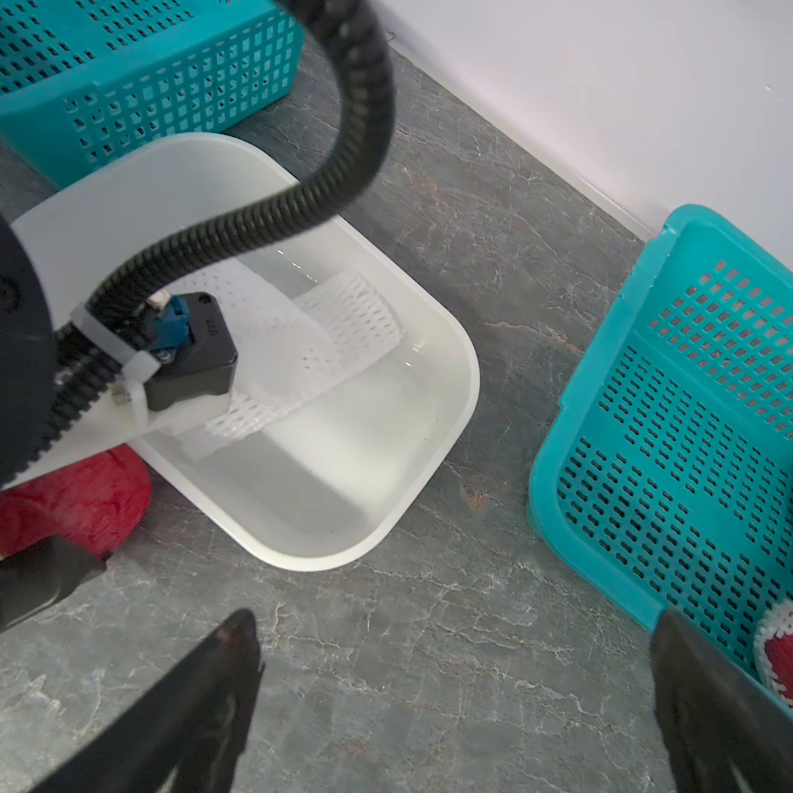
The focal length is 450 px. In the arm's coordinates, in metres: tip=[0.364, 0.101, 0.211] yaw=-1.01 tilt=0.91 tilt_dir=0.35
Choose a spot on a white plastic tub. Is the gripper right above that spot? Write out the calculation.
White plastic tub: pixel (312, 486)
Where the gripper would land: (364, 611)
Offset right in the image ≈ -0.040 m
Offset up in the image ≈ 0.066 m
Image right, in the arm's axes = (cos(yaw), sin(yaw)) = (cos(-1.01), sin(-1.01)) = (0.532, -0.847)
Image up, in the arm's axes = (-sin(yaw), cos(yaw)) = (0.847, 0.532)
Move = offset right · image right + offset up · image up = -0.040 · (0.532, -0.847) + 0.066 · (0.847, 0.532) = (0.035, 0.069) m
New position = tip + move = (0.364, 0.101) + (0.035, 0.069) = (0.399, 0.170) m
Length of the move = √(0.035² + 0.069²) = 0.077 m
Lined up (within 0.02 m)? 0.077 ≥ 0.02, so no
